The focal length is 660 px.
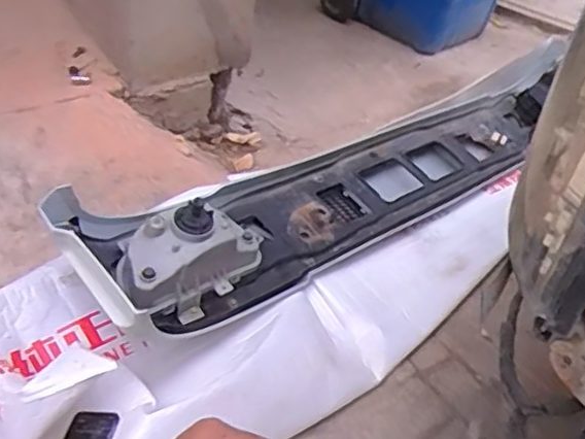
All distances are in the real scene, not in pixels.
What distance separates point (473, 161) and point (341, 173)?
1.300ft

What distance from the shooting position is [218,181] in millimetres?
1477

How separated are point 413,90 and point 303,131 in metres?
0.534

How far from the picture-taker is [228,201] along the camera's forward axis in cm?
136.9

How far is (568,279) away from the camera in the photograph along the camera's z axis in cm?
41.4

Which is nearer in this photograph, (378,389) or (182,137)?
(378,389)

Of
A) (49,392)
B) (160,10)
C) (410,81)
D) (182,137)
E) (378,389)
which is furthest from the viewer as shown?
(410,81)

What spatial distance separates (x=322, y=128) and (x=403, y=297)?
71.6 cm

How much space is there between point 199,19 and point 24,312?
838mm

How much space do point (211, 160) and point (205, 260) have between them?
0.647m

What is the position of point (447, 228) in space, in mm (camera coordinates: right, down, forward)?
(377, 21, 1588)

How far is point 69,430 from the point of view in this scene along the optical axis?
0.978 metres

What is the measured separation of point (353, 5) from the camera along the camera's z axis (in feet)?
8.439

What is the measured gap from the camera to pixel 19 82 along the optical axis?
5.178 ft

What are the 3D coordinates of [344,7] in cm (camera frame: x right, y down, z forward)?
(20.4, -82.8, 256.3)

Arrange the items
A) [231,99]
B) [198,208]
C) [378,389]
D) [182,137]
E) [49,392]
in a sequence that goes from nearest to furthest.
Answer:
1. [49,392]
2. [198,208]
3. [378,389]
4. [182,137]
5. [231,99]

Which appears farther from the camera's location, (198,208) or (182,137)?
(182,137)

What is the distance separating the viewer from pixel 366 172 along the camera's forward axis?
1.655m

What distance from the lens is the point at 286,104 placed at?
2.038 metres

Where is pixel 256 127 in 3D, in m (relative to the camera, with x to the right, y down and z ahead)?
(-0.103, -0.269, 1.914)

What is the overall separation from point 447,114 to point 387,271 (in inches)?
25.17

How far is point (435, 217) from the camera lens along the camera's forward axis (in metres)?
1.600

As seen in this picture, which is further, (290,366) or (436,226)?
(436,226)
